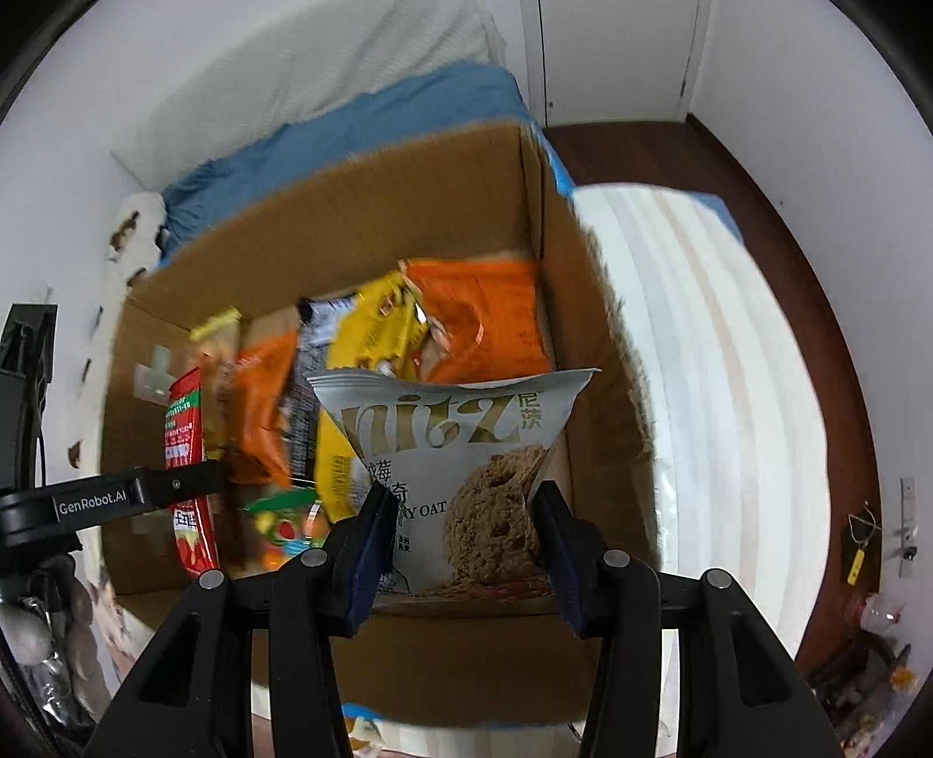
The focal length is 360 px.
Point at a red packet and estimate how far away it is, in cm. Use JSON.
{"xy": [196, 546], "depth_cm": 15.7}
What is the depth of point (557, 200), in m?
0.133
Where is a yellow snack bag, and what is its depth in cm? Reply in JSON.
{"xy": [380, 335], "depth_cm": 20.3}
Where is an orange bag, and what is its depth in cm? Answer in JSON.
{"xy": [481, 306], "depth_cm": 17.5}
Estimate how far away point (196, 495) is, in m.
0.153
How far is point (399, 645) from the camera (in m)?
0.158
